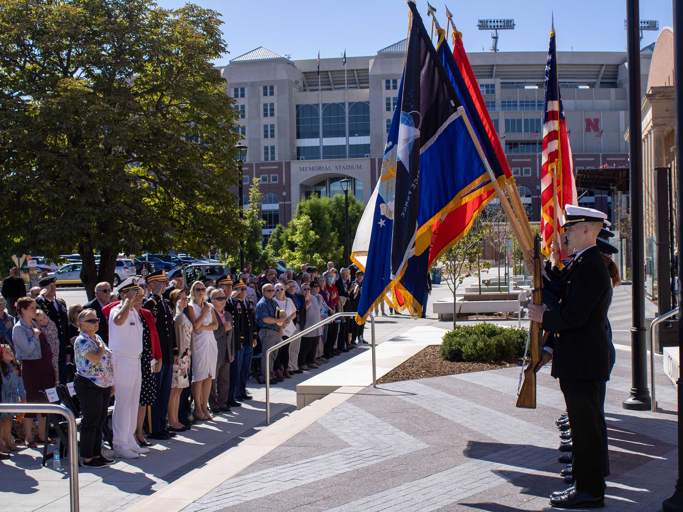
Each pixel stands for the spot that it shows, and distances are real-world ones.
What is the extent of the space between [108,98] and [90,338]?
41.6 feet

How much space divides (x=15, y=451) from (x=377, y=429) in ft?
15.0

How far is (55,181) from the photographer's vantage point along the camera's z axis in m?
19.0

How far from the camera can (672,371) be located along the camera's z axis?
29.1 feet

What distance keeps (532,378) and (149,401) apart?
5.34m

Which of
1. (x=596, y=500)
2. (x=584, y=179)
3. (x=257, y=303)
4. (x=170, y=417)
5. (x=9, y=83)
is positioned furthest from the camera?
(x=584, y=179)

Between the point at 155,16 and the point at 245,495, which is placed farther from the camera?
the point at 155,16

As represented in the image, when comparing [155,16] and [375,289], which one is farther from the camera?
[155,16]

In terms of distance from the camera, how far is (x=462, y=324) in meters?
18.9

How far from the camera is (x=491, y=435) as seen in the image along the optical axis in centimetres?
697

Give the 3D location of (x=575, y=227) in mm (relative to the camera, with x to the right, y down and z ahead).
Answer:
(1689, -204, 4897)

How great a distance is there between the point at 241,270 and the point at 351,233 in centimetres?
3112

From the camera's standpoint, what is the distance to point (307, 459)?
20.9 feet

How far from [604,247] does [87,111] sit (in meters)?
15.5

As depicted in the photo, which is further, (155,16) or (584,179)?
(584,179)

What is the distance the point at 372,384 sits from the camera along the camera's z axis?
32.4 feet

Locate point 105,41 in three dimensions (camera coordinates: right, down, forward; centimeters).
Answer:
(-679, -616, 1981)

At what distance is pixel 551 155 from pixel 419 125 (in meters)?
2.88

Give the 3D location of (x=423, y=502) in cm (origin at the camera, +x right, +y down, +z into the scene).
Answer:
(61, 183, 506)

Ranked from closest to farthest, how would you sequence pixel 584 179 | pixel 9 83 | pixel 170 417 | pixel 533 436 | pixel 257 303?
pixel 533 436 → pixel 170 417 → pixel 257 303 → pixel 9 83 → pixel 584 179

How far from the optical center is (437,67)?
21.5ft

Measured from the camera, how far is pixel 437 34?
283 inches

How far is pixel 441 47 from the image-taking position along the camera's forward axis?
279 inches
